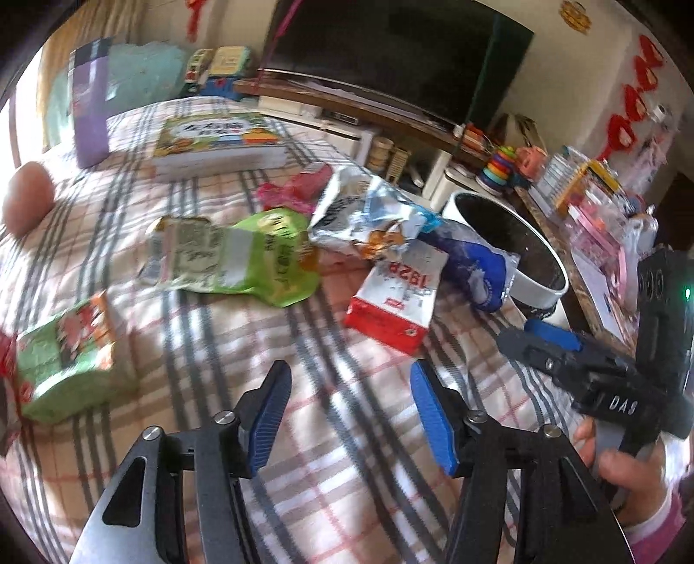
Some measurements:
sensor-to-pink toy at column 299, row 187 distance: 223 mm
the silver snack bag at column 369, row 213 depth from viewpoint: 154 mm
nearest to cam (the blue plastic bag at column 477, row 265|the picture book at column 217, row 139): the blue plastic bag
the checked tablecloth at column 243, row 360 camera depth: 143 mm
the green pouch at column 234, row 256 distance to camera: 163 mm
